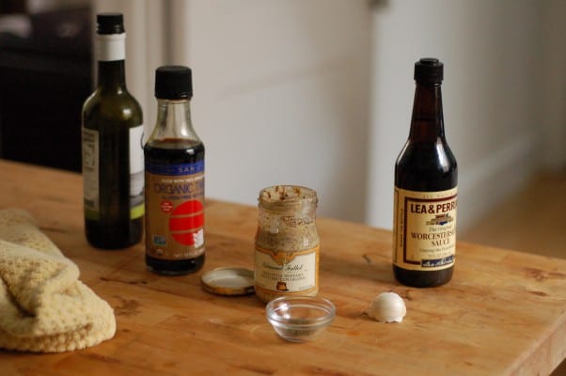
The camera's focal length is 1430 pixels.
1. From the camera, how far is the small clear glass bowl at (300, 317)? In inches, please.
Estimated at 48.8 in.
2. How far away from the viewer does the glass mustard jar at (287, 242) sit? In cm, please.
It's 126.7 cm away.
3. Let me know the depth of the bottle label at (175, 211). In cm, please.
About 133.4 cm from the camera.
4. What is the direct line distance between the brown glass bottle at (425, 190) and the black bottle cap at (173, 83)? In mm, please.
Best guess: 249 mm.
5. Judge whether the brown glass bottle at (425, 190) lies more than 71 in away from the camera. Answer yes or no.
No.
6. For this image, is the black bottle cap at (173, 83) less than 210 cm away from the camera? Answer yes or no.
Yes.
